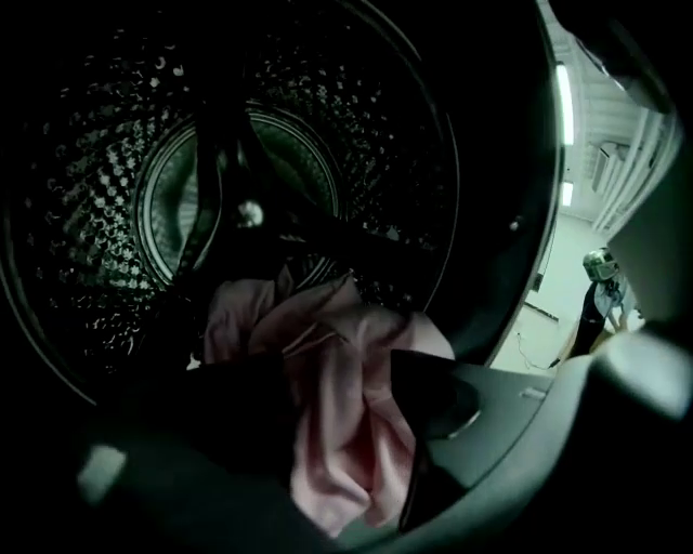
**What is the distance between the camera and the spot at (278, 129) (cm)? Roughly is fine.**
30 centimeters

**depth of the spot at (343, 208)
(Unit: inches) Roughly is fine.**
18 inches

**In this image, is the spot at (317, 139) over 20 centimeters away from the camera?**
Yes

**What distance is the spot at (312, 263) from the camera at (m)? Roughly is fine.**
0.49 meters

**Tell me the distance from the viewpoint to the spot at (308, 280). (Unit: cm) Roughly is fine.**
49 centimeters

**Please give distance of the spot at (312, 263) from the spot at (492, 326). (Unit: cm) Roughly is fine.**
44 centimeters

